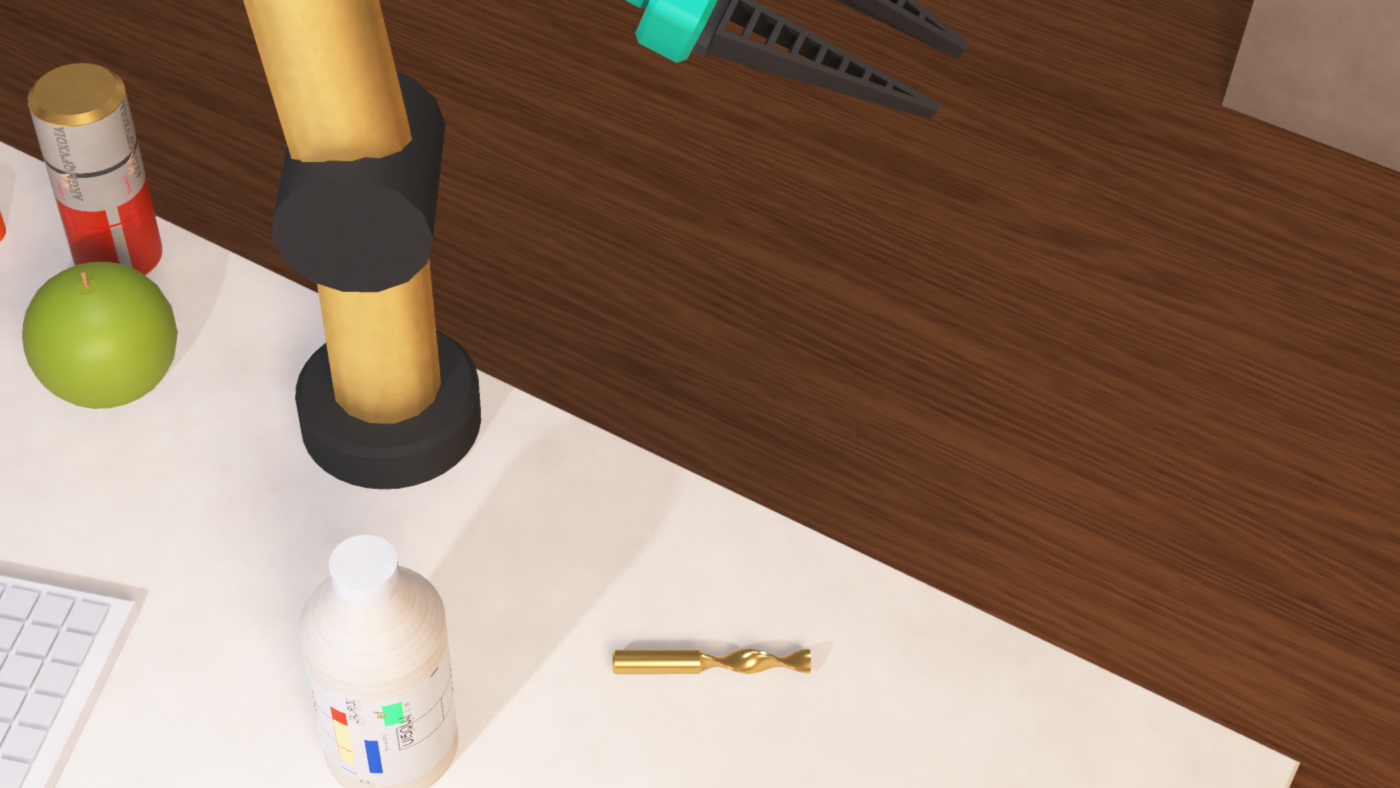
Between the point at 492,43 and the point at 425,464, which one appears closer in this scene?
the point at 425,464

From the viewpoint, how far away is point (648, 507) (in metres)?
1.08

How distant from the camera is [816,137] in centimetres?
254.2

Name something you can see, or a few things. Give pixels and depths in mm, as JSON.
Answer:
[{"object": "bottle", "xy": [379, 670], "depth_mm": 879}, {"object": "can", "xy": [95, 166], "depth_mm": 1106}]

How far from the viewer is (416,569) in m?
1.05

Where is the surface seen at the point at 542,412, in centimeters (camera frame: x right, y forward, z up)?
(-9.1, 112.8, -1.1)

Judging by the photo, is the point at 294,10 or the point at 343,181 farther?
the point at 343,181

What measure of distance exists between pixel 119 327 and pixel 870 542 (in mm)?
1173

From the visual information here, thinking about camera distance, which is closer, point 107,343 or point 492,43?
point 107,343

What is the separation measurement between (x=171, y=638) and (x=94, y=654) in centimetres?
4.1

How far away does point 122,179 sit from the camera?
3.688ft

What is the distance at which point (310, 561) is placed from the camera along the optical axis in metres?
1.05

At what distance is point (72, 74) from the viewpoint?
3.622ft

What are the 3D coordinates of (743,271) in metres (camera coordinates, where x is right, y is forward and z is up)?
(0.053, 2.375, 0.149)

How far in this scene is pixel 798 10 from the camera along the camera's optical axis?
8.911ft

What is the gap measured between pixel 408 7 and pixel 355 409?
1.72 meters

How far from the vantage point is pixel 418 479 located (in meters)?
1.08

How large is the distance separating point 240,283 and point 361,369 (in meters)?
0.18
